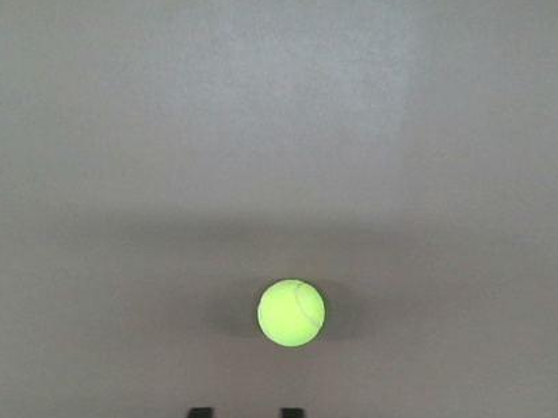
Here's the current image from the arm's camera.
The picture puts point (41, 376) at a depth of 55.5cm.
The real-world distance between point (164, 275) and point (87, 223) is approximately 9.4cm.
From the lens, point (356, 222) is about 52.7cm away.
